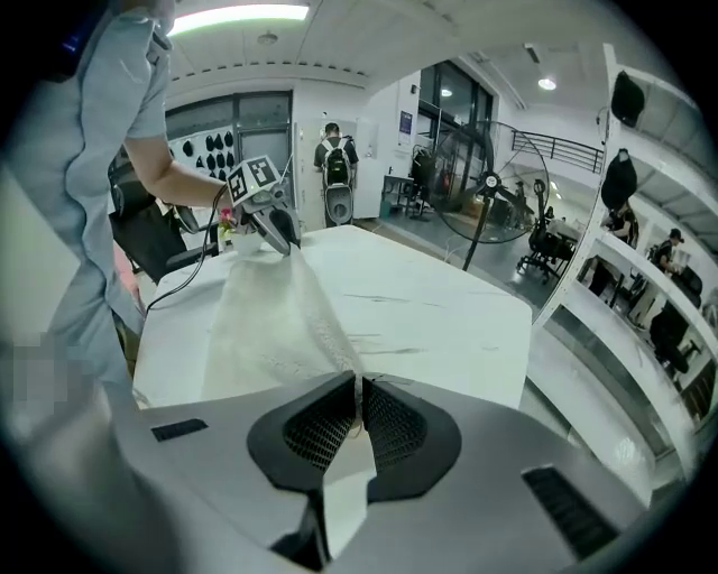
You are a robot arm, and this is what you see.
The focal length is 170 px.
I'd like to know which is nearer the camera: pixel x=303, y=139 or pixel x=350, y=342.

That's pixel x=350, y=342.

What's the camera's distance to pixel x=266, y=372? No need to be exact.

Approximately 6 in.

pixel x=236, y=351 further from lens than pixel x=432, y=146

No

